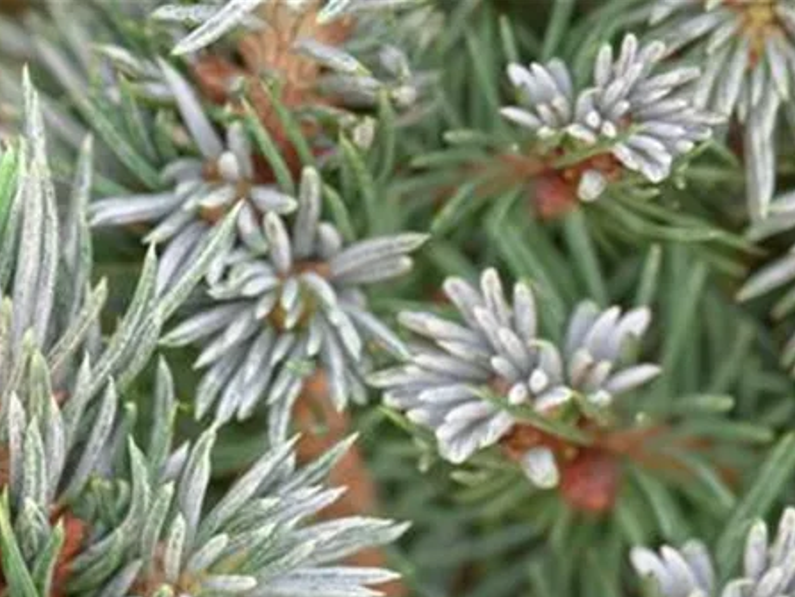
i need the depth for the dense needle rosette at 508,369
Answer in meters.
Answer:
0.223
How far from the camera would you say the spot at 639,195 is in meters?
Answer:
0.224
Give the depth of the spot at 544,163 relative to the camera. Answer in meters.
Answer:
0.228
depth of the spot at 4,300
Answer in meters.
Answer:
0.201
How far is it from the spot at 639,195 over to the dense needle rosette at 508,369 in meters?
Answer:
0.018
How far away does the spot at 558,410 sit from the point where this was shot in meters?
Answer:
0.226
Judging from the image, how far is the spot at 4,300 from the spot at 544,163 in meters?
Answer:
0.051
